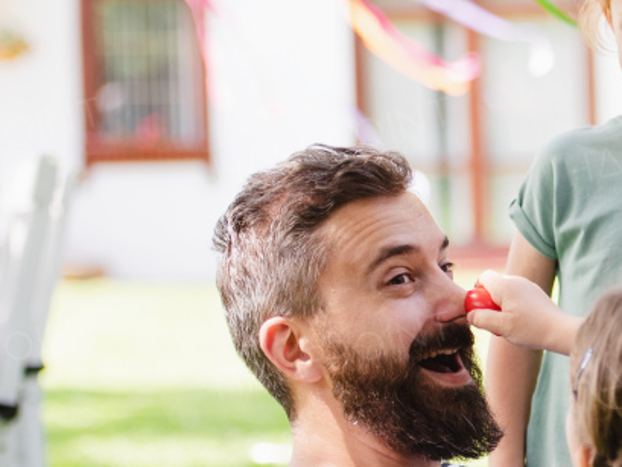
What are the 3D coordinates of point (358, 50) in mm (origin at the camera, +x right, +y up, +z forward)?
(468, 1766, 14215)

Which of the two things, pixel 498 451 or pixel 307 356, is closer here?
pixel 307 356

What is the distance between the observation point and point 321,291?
1613 millimetres

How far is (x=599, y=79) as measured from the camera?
531 inches

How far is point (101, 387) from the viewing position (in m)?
8.39

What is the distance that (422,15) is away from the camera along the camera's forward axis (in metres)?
13.8

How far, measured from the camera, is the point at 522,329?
1663 mm

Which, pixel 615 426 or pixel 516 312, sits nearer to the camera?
pixel 615 426

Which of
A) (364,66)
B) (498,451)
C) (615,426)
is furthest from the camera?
(364,66)

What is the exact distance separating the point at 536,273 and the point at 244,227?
0.71m

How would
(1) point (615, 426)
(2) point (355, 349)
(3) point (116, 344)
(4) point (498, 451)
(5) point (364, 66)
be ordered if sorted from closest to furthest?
(1) point (615, 426)
(2) point (355, 349)
(4) point (498, 451)
(3) point (116, 344)
(5) point (364, 66)

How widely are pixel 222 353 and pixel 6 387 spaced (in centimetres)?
568

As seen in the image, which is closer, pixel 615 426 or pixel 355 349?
pixel 615 426

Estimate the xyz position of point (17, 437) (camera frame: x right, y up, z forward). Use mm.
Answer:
(-829, -588, 4338)

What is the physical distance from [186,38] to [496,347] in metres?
13.0

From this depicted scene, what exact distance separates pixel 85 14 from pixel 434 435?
44.9ft

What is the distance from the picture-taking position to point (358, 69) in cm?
1426

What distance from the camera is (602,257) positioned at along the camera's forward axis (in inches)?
82.5

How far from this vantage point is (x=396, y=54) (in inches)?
159

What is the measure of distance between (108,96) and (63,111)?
1.53ft

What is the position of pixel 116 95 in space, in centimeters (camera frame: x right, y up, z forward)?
(-190, 138, 1508)

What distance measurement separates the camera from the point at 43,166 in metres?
3.95

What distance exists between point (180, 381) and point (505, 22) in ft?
19.4
